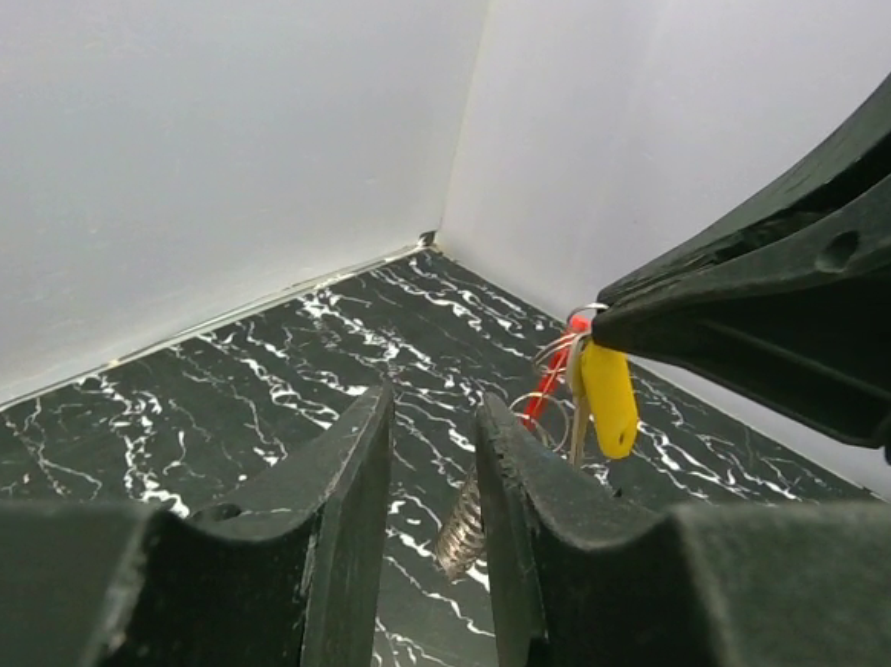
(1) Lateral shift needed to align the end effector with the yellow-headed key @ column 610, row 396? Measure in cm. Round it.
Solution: right: 6
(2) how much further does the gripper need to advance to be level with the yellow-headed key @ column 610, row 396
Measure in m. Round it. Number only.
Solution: 0.03
